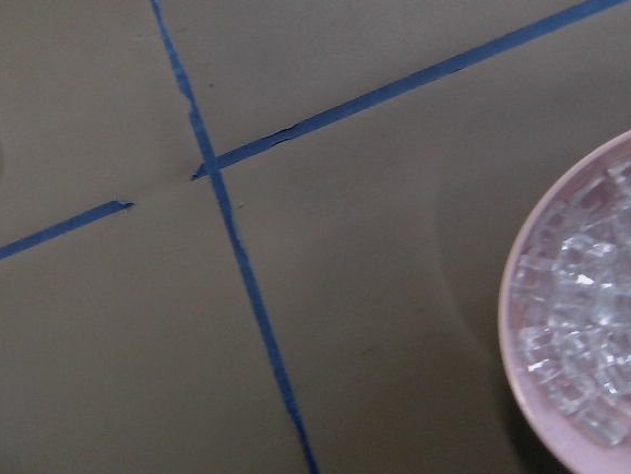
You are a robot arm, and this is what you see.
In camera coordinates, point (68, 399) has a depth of 42.6 centimeters.
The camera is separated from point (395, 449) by 37.3 centimeters.
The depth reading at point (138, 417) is 41.4 centimeters.
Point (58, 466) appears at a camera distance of 43.2 centimeters.
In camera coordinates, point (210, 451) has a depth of 40.3 centimeters.
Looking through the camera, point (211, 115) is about 39.0 centimeters away.
